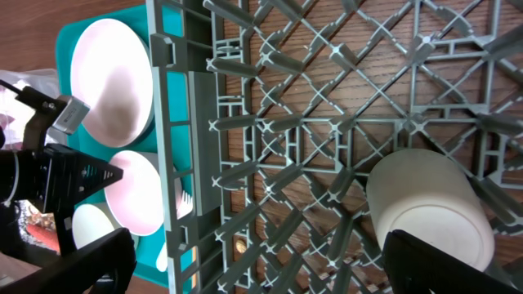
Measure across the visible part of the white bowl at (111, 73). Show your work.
True span ≈ 18.6 cm
Edges: (111, 19), (111, 146)
Span in pixels = 146 - 19 = 127 px
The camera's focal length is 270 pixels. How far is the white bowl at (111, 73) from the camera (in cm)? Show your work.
Distance = focal length × true span / span in pixels = 270 × 18.6 / 127 = 39.5 cm
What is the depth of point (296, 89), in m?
0.28
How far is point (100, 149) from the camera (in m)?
0.45
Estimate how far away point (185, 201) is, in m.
0.37
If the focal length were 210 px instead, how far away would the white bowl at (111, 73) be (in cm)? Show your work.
Distance = focal length × true span / span in pixels = 210 × 18.6 / 127 = 30.8 cm
